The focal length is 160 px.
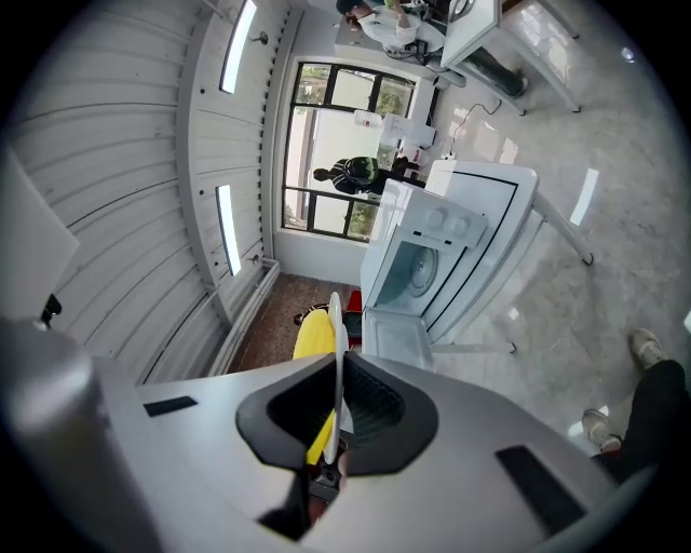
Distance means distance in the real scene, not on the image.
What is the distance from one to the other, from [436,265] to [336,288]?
357.6 centimetres

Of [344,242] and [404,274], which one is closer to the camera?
[404,274]

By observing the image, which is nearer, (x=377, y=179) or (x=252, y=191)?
(x=377, y=179)

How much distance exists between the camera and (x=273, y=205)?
3.244m

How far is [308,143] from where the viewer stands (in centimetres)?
271.0

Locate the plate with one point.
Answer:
(339,350)

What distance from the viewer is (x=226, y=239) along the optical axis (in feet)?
5.619

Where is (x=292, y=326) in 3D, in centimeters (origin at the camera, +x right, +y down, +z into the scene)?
(-104.5, 101.3, 301.4)

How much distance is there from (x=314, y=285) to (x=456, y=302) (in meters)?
3.741

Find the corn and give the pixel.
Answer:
(314,338)

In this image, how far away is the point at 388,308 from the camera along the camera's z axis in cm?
61.2

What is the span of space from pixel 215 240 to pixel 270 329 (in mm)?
1847

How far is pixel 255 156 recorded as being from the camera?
2.321m

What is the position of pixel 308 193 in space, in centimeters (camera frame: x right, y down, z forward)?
(-81.7, -177.2, 330.2)

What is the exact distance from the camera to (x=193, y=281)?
1664mm

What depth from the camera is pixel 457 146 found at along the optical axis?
145.4 cm

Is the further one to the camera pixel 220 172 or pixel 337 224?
pixel 337 224

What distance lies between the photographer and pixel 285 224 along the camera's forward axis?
3741mm

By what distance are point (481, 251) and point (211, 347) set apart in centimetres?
337.0
